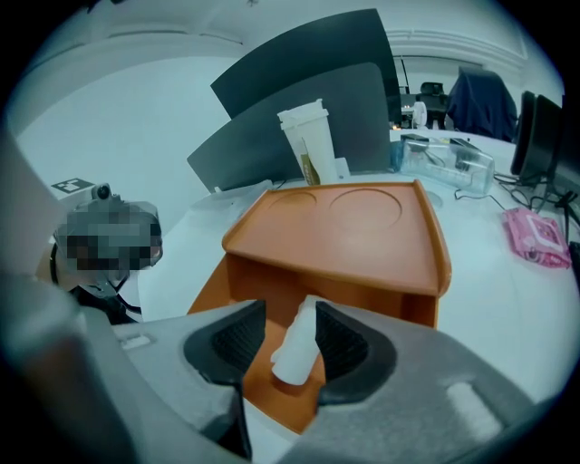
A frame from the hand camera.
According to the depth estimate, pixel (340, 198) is 6.9 inches from the camera.
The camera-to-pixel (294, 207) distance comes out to 7.8 inches.
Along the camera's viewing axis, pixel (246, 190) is 16.0 inches out.
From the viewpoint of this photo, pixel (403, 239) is 4.1 inches away.
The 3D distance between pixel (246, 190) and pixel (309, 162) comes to 10.0 inches.
